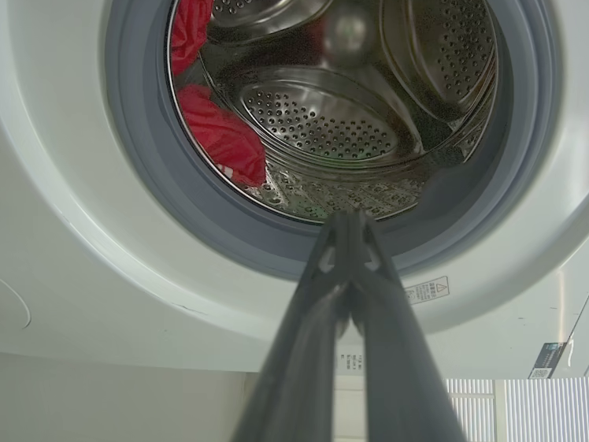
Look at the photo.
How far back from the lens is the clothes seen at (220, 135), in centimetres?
47.8
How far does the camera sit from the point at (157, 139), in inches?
13.9
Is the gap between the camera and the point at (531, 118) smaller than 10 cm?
No.
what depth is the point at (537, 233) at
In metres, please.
0.321
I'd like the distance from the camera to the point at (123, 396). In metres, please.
0.880
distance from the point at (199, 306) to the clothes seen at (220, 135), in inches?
7.8
